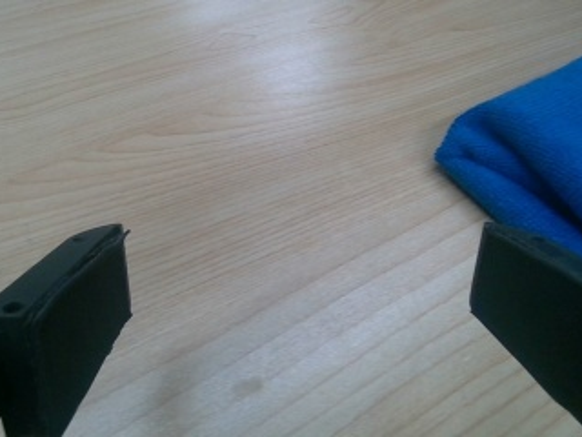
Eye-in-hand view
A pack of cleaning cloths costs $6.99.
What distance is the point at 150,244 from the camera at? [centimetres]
15.0 centimetres

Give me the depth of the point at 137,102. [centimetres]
19.5 centimetres

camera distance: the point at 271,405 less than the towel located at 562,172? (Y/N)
Y

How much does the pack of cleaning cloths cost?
The pack of cleaning cloths costs $6.99.

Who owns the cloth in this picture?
Can't tell from the photo.

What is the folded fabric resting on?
The folded fabric is resting on a light wooden-looking surface.

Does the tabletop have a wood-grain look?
Yes, the tabletop has a light wood-grain look.

